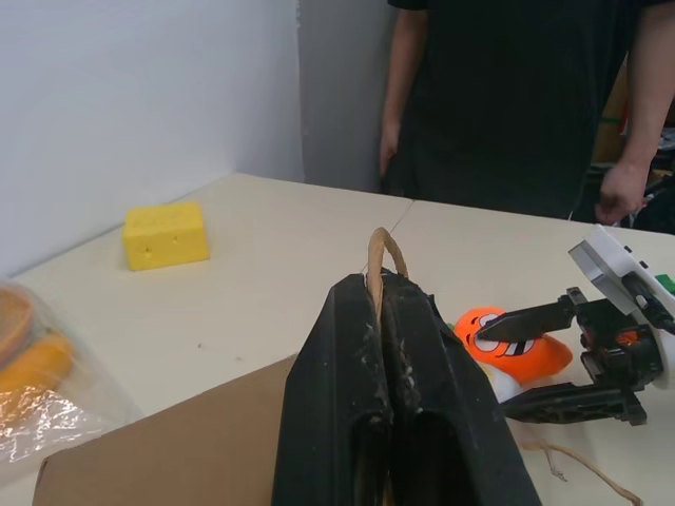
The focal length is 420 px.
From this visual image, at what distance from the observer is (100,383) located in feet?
1.184

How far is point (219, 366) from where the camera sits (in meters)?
0.379

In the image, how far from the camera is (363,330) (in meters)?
0.068

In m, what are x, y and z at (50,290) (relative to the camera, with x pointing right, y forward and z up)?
(-0.352, 0.497, -0.043)

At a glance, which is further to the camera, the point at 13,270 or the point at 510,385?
the point at 13,270

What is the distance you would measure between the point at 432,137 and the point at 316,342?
0.847 meters

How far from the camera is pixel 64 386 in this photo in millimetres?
348

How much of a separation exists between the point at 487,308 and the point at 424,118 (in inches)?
23.18

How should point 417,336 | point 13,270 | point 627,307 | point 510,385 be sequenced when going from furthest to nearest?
point 13,270 > point 510,385 > point 627,307 > point 417,336

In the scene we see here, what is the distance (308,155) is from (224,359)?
81.8 cm

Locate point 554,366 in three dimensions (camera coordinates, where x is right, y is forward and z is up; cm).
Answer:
(17.6, 33.7, -9.2)

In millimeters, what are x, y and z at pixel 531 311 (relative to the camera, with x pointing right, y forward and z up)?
(153, 329, -45)

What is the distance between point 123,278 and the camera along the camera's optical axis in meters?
0.514

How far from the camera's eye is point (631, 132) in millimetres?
793

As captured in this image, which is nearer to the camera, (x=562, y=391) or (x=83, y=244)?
(x=562, y=391)

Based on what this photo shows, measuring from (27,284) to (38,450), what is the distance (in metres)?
0.289

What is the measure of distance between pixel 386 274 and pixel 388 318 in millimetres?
16

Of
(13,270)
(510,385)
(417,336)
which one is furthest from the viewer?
(13,270)

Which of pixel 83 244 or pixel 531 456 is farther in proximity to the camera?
pixel 83 244

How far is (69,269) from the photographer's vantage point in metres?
0.539

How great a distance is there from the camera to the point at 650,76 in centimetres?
74.8

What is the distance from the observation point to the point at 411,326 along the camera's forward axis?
0.227ft
